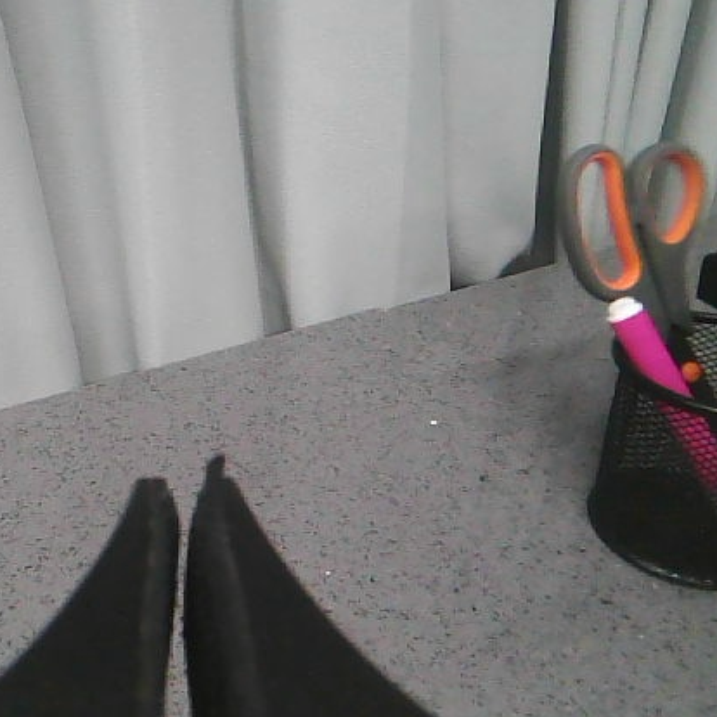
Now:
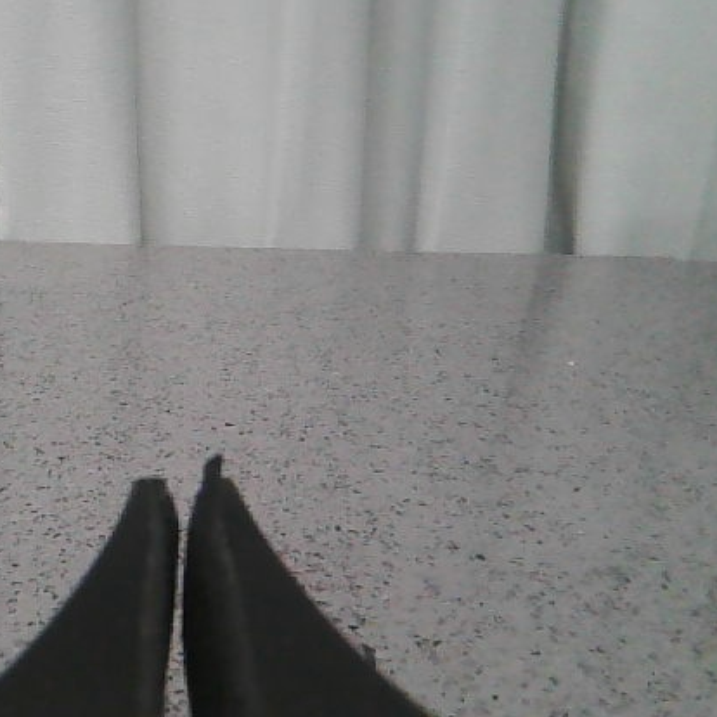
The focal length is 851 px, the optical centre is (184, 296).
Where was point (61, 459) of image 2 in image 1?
out of view
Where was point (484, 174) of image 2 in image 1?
[192, 280]
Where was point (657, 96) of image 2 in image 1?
[344, 168]
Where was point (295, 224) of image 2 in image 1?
[3, 385]
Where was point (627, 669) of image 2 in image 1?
out of view
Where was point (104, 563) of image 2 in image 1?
on the gripper
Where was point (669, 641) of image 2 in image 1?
out of view
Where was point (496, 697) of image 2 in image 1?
out of view
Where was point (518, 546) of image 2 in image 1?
out of view
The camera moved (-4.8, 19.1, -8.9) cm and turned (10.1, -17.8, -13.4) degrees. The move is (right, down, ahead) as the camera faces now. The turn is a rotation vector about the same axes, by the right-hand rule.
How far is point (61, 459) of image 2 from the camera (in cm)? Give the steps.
Same point in image 1: out of view, so can't triangulate
Depth by eye: about 33.1 cm
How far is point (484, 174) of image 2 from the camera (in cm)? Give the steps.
Same point in image 1: (192, 280)
Lens distortion: small
Corrected for the turn = (192, 280) rotated by (-10.1, 17.8, 13.4) degrees = (452, 469)
Shift in y = 469 - 174 = 295 px
Pixels from centre = 469 - 296 = 173 px
Depth = (focal length * move down - pixels from centre * move ahead) / shift = (851 * 19.1 - 173 * (-8.9)) / 295 = (16254.1 - (-1539.7)) / 295 = 17793.8 / 295 = 60.3 cm
